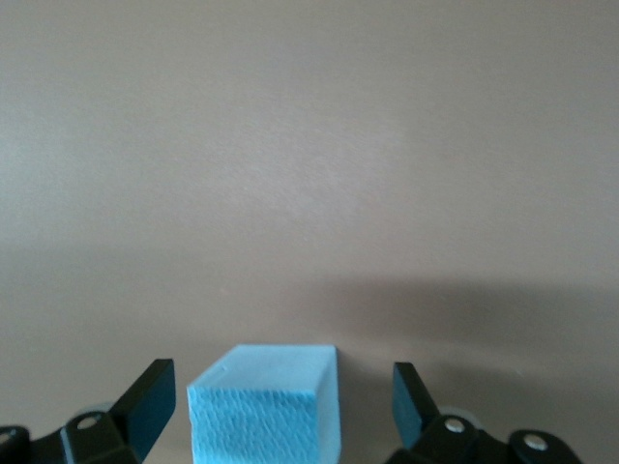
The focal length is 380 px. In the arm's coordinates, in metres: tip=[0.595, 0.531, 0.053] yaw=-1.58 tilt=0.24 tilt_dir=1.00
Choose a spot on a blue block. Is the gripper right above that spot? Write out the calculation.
Blue block: pixel (265, 403)
Going straight down, the gripper lands at: (310, 337)
Gap right in the image ≈ -0.007 m
Gap up in the image ≈ -0.011 m
Image right, in the arm's axes = (cos(yaw), sin(yaw)) = (cos(-1.58), sin(-1.58)) = (-0.009, -1.000)
Image up, in the arm's axes = (-sin(yaw), cos(yaw)) = (1.000, -0.009)
Move = gap right × image right + gap up × image up = -0.007 × (-0.009, -1.000) + (-0.011) × (1.000, -0.009) = (-0.011, 0.007) m
New position = tip + move = (0.595, 0.531) + (-0.011, 0.007) = (0.584, 0.538) m
Distance to move = √((-0.011)² + 0.007²) = 0.013 m
Lined up (within 0.02 m)? 0.013 < 0.02, so yes
